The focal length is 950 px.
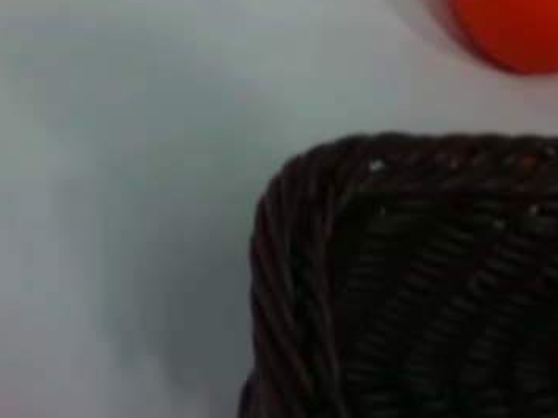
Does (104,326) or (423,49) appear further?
(423,49)

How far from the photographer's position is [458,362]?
0.31m

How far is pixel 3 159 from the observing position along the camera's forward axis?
0.958 feet

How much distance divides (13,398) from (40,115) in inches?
3.64

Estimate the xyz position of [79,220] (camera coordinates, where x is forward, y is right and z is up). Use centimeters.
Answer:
(29.1, -6.1, -0.4)

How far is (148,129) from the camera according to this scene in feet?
1.03

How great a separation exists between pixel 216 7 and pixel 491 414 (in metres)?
0.17

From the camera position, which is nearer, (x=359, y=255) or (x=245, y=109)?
(x=359, y=255)

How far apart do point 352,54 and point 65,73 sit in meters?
0.11

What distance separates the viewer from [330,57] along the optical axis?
14.05 inches

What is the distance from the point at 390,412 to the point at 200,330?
63 mm

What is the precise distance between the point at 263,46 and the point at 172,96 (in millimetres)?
44

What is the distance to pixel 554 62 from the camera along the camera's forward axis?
1.226 ft

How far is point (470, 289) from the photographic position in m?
0.29

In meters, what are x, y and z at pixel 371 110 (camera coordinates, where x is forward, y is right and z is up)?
(0.352, 0.034, 0.036)

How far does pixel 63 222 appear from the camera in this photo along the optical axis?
289mm

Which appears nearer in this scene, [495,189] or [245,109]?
[495,189]

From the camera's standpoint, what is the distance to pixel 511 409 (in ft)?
1.02

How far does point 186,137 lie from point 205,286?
0.177ft

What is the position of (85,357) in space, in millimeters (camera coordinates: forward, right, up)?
(272, -55, -43)

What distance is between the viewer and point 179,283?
29.3 cm
